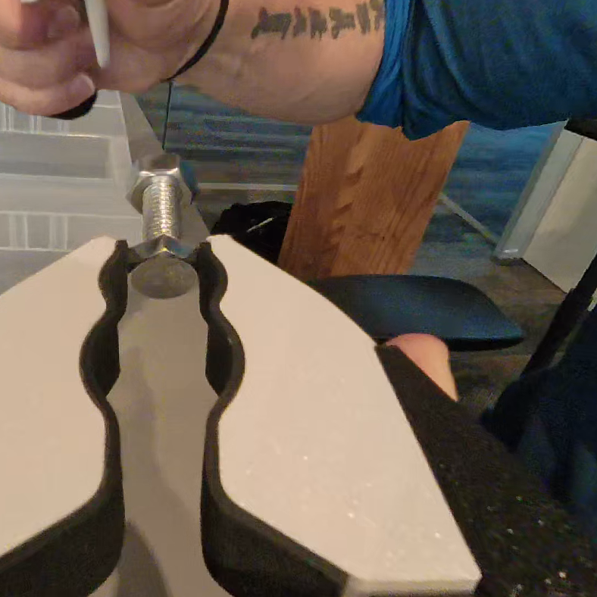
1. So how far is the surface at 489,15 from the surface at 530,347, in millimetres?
about 1738 millimetres
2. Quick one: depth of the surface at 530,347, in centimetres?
about 203.4 centimetres
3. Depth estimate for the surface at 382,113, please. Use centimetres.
about 48.2 centimetres
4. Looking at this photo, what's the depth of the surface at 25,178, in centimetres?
about 30.8 centimetres
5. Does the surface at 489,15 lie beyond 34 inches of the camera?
no
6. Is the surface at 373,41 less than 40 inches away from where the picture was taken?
yes
